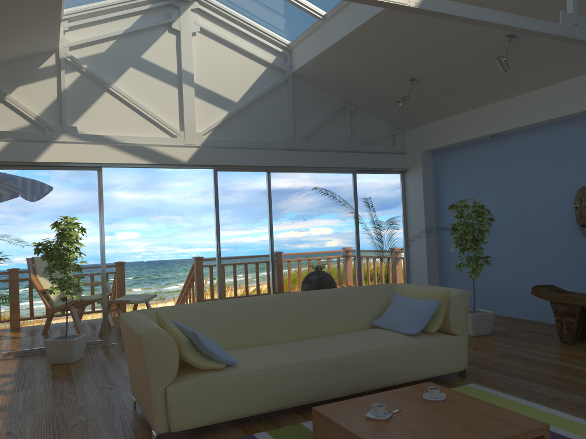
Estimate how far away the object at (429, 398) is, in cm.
272.1
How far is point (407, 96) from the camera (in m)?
5.939
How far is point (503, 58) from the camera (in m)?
4.686
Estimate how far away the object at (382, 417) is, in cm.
249.6
